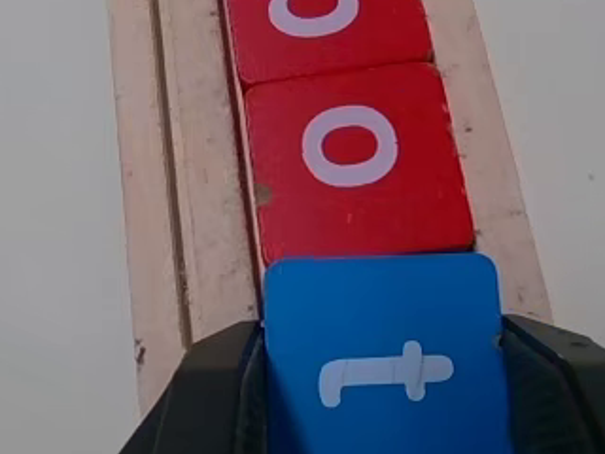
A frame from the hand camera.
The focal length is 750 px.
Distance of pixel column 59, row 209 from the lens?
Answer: I'd estimate 12.7 centimeters.
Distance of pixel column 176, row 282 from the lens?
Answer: I'd estimate 10.5 centimeters.
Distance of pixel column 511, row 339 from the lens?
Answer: I'd estimate 8.9 centimeters.
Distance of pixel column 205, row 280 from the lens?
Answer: I'd estimate 10.4 centimeters.
